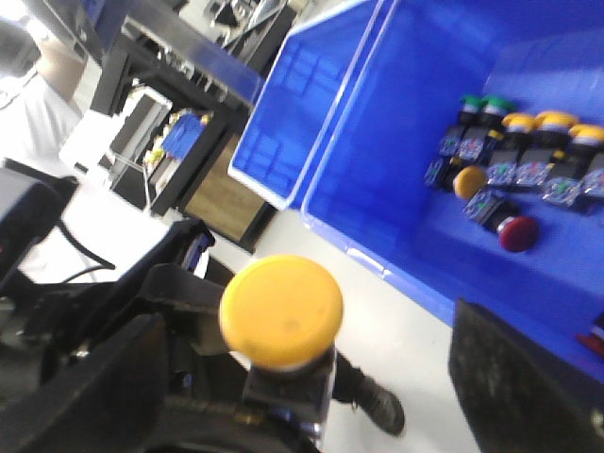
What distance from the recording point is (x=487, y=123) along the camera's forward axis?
528 mm

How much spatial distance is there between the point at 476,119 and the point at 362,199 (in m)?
0.16

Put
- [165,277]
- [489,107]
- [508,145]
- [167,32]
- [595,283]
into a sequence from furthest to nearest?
[167,32]
[489,107]
[508,145]
[595,283]
[165,277]

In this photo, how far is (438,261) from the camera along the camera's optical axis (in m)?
0.55

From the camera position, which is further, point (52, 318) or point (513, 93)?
point (513, 93)

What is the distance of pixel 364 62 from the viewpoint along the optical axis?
23.21 inches

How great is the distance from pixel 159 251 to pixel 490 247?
37.4 centimetres

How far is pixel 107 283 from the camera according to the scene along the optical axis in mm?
217

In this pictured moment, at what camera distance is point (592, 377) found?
8.0 centimetres

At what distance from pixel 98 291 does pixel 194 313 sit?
0.147 ft

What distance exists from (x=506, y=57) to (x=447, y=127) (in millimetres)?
110

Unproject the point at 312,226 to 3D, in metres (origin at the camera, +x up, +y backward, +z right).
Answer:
(-0.011, -0.511, 0.015)

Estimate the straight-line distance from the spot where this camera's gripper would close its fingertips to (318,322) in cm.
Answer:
2.5

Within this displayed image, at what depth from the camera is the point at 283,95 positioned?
962 millimetres

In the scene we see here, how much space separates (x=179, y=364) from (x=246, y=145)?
2.519 ft

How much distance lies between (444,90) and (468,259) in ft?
0.70

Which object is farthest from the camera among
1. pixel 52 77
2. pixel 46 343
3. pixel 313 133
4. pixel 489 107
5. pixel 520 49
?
pixel 313 133

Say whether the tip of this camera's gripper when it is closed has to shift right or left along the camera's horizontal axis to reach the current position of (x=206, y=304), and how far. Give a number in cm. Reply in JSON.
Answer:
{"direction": "left", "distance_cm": 4.4}

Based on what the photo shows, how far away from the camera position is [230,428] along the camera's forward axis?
0.17 meters

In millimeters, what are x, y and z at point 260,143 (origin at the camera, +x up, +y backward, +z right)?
(149, -963, -79)

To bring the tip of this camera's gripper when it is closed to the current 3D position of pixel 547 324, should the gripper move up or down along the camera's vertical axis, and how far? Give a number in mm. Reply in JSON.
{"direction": "down", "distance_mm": 63}

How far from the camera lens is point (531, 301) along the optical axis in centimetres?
43.2

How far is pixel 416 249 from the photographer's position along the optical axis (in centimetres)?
59.2

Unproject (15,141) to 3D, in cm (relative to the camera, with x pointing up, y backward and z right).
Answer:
(13.2, -83.1, -50.3)

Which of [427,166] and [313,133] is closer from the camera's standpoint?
[427,166]

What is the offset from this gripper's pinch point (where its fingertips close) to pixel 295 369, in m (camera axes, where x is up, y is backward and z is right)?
(-0.023, -0.049, -0.004)

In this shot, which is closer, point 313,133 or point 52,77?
point 52,77
